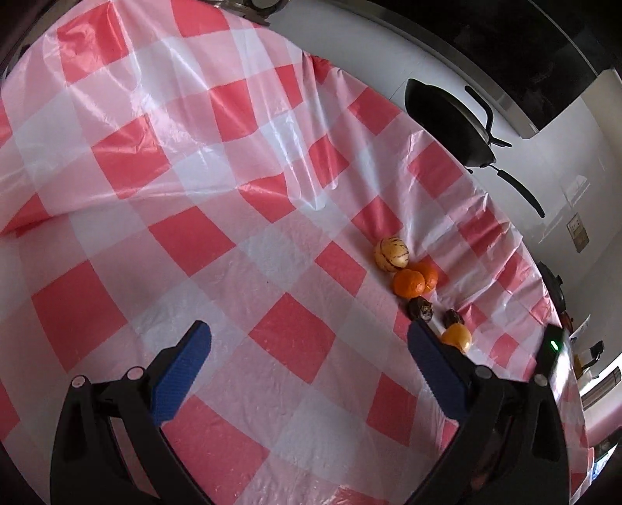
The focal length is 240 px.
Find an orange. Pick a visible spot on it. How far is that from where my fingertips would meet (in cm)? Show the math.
Where the fingertips would meet: at (310, 318), depth ≈ 13.1 cm
Orange: at (409, 282), depth ≈ 26.7 cm
Forward = object depth - fingertip depth = 26.7 - 13.1 = 13.6 cm
Right of the fingertips ≈ 11.7 cm
Down from the fingertips ≈ -0.3 cm
Straight-line distance = √(forward² + right² + down²) = √(13.6² + 11.7² + (-0.3)²) = 17.9 cm
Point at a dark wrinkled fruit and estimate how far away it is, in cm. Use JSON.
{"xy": [418, 309], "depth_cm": 26.3}
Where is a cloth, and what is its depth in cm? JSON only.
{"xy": [189, 167], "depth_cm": 18.3}
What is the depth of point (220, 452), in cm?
9.0
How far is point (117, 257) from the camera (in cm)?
12.5
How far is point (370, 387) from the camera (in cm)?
17.4
